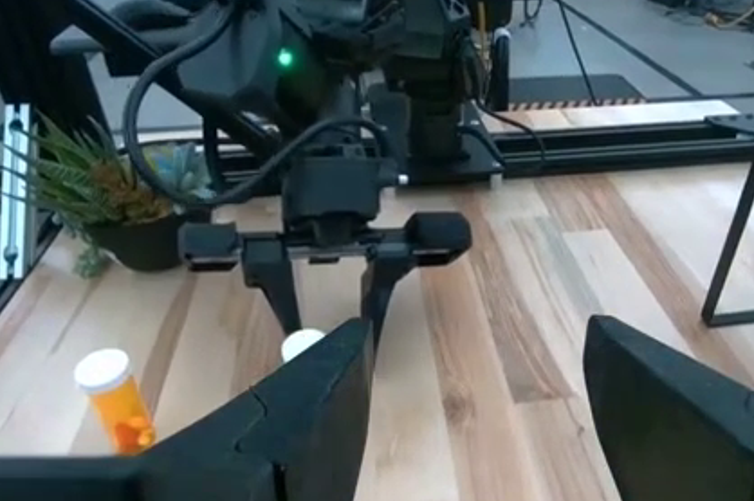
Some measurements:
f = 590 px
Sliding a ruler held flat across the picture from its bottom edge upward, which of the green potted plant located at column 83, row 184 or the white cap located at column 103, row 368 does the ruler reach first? the white cap
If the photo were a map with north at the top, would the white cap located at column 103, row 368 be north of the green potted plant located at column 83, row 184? no
